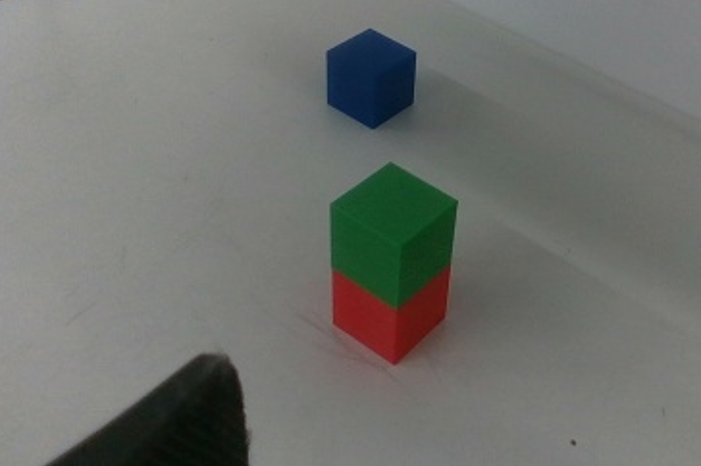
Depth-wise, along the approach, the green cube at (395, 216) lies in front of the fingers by 34cm.
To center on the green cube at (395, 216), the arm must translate left.
